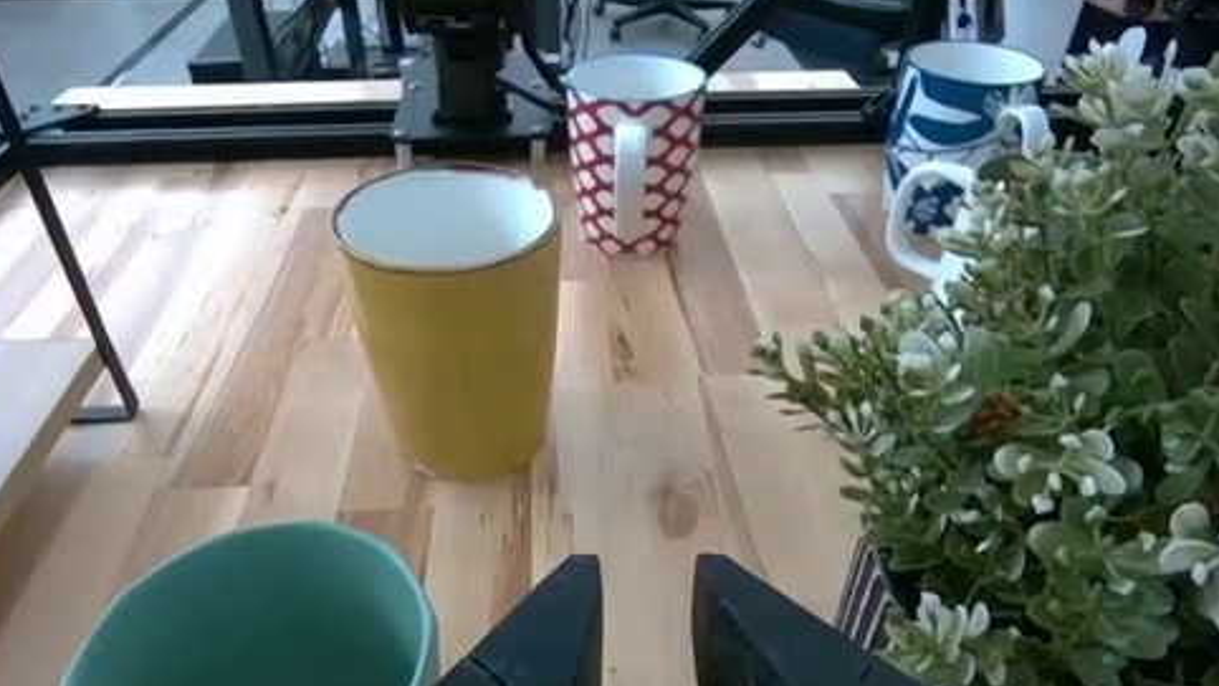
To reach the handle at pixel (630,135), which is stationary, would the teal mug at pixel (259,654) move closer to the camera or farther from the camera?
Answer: farther
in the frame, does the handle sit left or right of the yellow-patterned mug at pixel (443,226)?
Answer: right
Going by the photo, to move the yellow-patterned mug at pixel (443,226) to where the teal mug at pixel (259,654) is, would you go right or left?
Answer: left
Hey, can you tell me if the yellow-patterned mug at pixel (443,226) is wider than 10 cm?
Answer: nope
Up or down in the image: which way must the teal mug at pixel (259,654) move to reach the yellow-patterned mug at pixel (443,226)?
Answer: up
